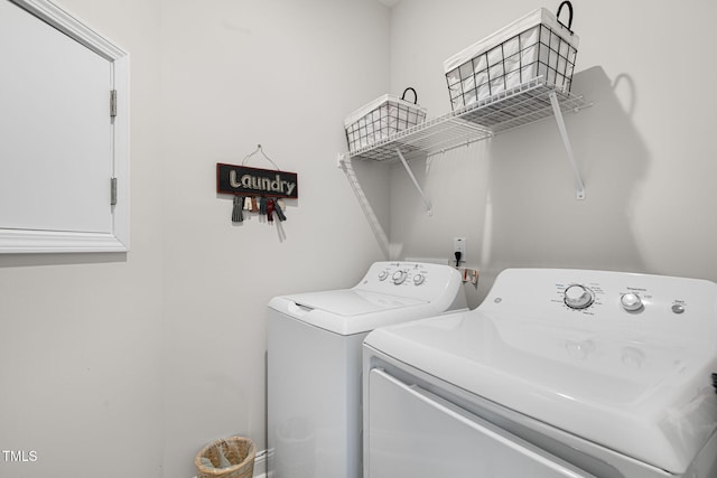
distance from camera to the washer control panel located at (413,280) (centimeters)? Looks like 155.7 cm.
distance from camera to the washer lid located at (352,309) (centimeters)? Looks like 129.1 cm.
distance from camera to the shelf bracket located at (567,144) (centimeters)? Looks like 127.5 cm.
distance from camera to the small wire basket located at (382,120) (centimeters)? Looks like 169.5 cm.
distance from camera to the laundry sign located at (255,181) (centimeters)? Looks like 162.7 cm.
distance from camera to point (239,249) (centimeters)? Looks like 159.7 cm.
